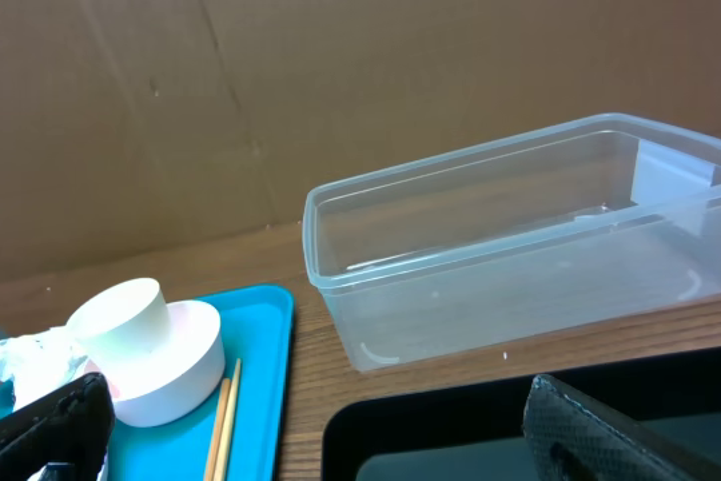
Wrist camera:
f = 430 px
[request] Turned upside down, would this picture show the white cup at [116, 325] on the gripper's left?
[reply] no
[request] When the gripper slides sideways to push the white cup at [116, 325], which side of the gripper trails, left or right, from the camera's view?
[reply] right
[request] In a left-to-right mirrored copy of this picture, which half holds the part of the teal tray at [155, 453]: left or right?
[reply] right
